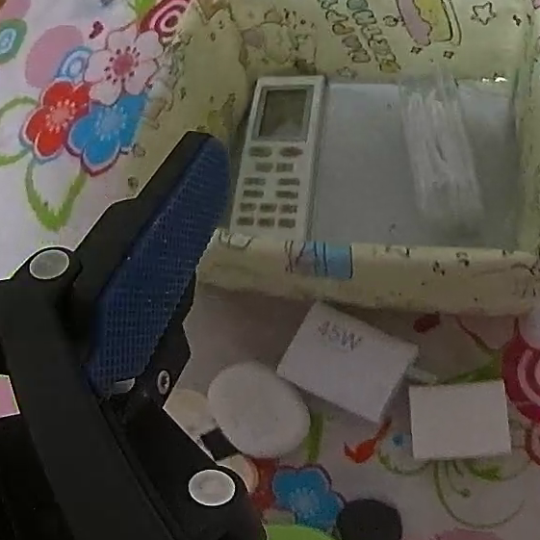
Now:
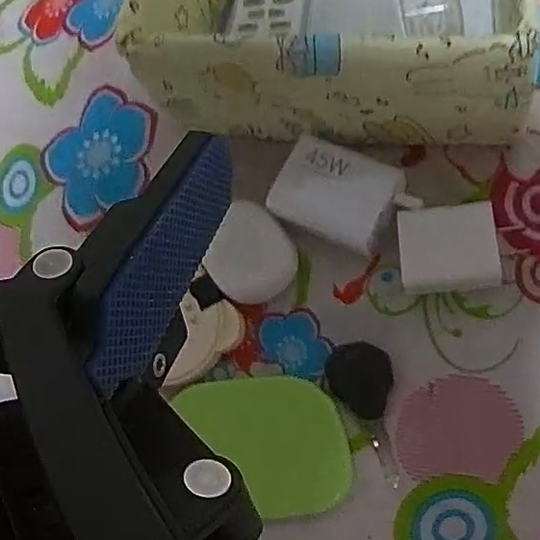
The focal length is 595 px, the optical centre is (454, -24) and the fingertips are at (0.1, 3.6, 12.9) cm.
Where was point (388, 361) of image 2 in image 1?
[398, 516]
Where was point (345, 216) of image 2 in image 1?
[357, 390]
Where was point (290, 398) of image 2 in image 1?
out of view
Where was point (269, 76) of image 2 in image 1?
[278, 273]
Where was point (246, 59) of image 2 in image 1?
[254, 262]
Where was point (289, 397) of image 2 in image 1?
out of view
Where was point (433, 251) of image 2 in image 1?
[444, 429]
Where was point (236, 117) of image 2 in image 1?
[244, 282]
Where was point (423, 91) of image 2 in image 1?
[438, 290]
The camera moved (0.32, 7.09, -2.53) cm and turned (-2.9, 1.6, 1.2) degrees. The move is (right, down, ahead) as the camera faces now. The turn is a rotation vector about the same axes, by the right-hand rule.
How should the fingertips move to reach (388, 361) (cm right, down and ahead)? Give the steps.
Match in image 1: (398, 516)
Lens distortion: too large to triangulate
Depth by eye ~ 23.0 cm
Right of the camera ~ -3.0 cm
Down from the camera ~ 17.6 cm
Offset = (right, down, depth) - fingertips = (-3.0, 17.6, 23.0) - (0.1, 3.6, 12.9) = (-3.1, 14.0, 10.1) cm
Would closing now pinch that exact spot? no
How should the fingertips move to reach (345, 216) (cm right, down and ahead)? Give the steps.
Match in image 1: (357, 390)
Lens distortion: too large to triangulate
Depth by eye ~ 26.0 cm
Right of the camera ~ -5.1 cm
Down from the camera ~ 11.3 cm
Offset = (right, down, depth) - fingertips = (-5.1, 11.3, 26.0) - (0.1, 3.6, 12.9) = (-5.2, 7.7, 13.1) cm
Would closing now pinch that exact spot? no
